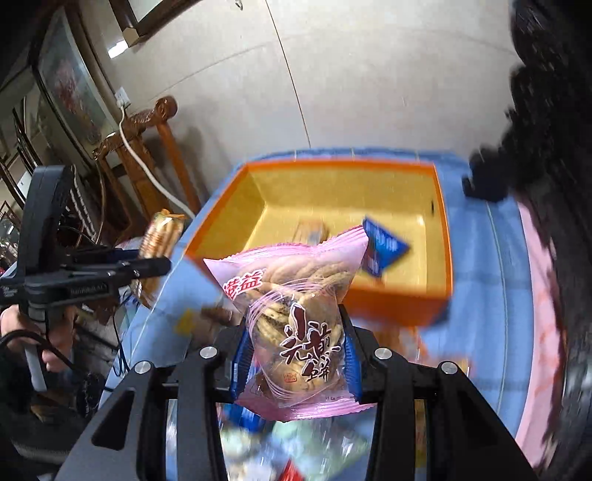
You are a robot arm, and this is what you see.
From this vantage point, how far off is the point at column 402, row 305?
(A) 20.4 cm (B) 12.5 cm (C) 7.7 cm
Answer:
A
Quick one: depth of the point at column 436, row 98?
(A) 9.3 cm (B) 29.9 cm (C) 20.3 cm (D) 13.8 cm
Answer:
B
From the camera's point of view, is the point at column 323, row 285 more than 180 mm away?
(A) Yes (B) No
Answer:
B
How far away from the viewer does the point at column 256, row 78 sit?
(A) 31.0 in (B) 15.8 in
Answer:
B
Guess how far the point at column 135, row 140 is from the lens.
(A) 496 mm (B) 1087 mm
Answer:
A
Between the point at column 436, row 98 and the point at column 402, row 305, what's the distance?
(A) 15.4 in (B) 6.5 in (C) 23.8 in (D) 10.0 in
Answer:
A
